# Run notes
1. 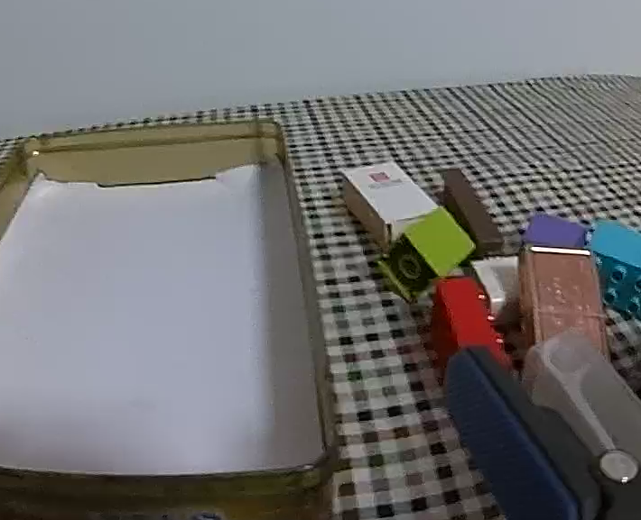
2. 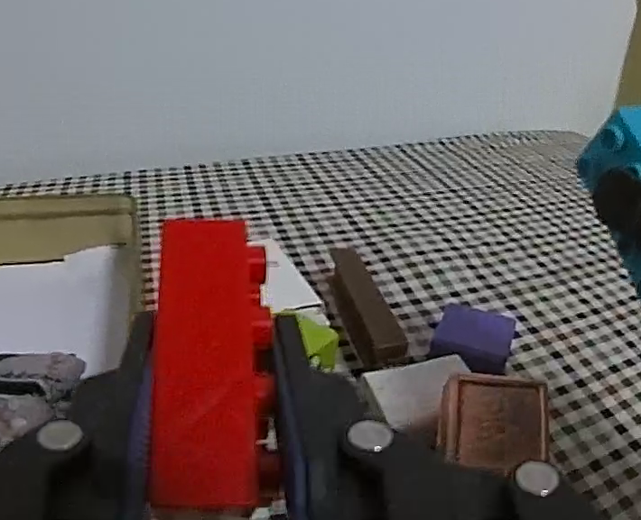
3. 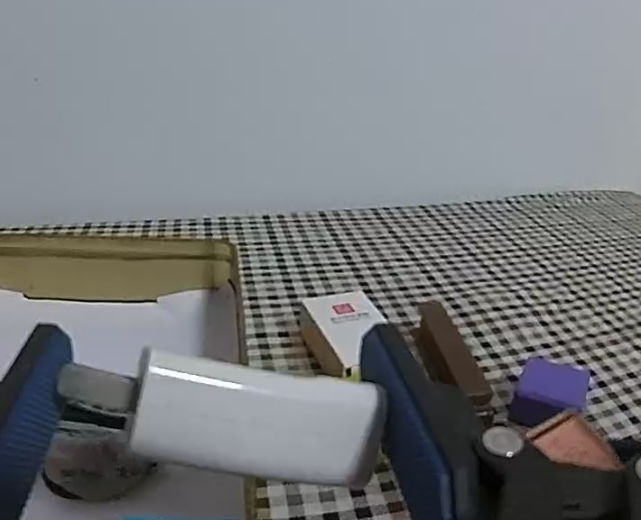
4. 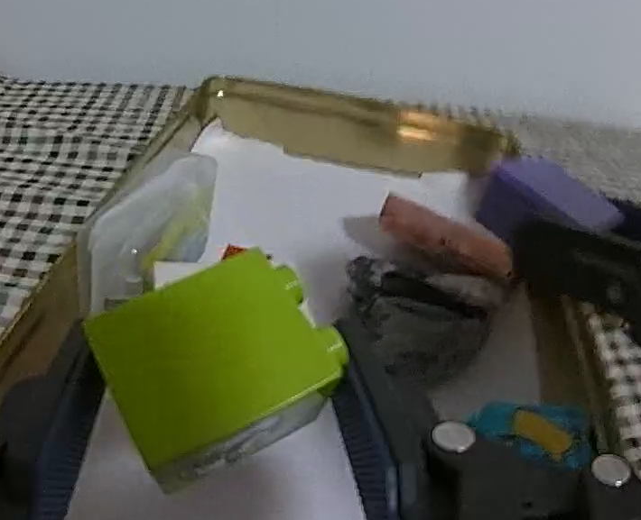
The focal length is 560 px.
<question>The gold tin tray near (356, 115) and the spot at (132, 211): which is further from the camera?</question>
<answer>the gold tin tray near (356, 115)</answer>
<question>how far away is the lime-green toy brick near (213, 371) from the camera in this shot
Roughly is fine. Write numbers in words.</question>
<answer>ten centimetres</answer>
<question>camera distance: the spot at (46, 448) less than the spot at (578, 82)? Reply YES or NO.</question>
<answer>YES</answer>
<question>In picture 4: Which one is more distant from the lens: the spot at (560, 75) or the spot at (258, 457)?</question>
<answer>the spot at (560, 75)</answer>
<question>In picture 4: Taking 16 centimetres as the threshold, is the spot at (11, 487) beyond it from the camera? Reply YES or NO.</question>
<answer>NO</answer>
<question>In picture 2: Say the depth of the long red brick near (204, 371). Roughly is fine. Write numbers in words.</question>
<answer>ten centimetres</answer>
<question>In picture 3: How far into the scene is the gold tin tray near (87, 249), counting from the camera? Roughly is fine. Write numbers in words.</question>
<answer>thirty-two centimetres</answer>
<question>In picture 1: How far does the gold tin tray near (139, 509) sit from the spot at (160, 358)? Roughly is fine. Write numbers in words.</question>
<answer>eleven centimetres</answer>
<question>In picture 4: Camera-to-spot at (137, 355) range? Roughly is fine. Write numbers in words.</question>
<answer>ten centimetres</answer>
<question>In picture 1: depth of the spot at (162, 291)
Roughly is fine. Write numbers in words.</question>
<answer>twenty-nine centimetres</answer>
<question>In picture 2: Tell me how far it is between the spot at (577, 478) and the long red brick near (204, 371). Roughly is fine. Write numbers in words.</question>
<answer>eighteen centimetres</answer>
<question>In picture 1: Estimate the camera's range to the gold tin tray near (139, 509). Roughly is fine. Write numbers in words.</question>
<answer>sixteen centimetres</answer>
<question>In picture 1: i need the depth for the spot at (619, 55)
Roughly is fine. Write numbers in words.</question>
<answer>sixty-four centimetres</answer>
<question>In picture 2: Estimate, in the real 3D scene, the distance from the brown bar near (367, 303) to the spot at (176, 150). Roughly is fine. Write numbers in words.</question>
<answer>thirty centimetres</answer>
